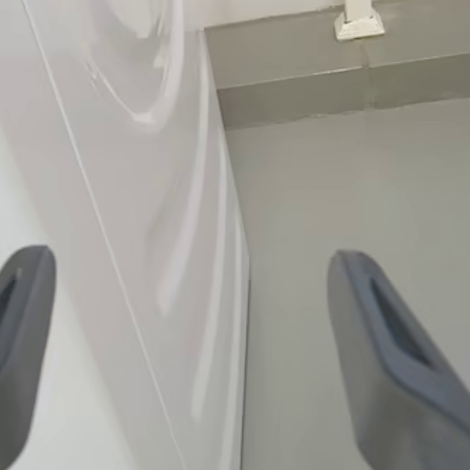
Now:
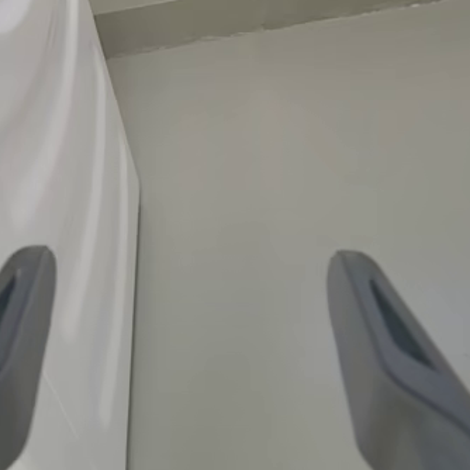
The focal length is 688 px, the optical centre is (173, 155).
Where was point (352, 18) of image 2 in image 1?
[463, 100]
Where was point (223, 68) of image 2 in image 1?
[330, 145]
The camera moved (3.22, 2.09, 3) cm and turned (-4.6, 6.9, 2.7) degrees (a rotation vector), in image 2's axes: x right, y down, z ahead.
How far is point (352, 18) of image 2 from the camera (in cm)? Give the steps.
Match in image 1: (463, 100)
Lens distortion: small
Corrected for the turn = (463, 100) rotated by (4.6, -6.9, -2.7) degrees = (368, 36)
Shift in y = 36 − 18 = 18 px
Pixels from centre = 36 − 155 = -119 px
Depth = (focal length × move down − pixels from centre × move ahead) ÷ shift = (688 × 2.09 − (-119) × 3) ÷ 18 = (1437.92 − (-357)) ÷ 18 = 1794.92 ÷ 18 = 99.7 cm
